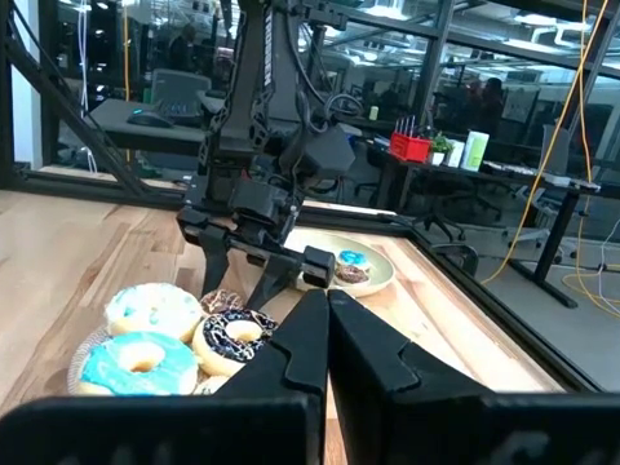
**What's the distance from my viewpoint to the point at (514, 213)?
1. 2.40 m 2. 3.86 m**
2.

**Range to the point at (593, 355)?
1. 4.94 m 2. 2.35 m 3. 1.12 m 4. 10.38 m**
2.

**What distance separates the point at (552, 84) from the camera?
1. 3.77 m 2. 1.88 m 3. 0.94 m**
1.

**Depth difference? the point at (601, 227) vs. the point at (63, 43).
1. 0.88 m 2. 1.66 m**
1.

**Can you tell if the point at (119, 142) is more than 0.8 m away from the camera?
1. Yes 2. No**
1.

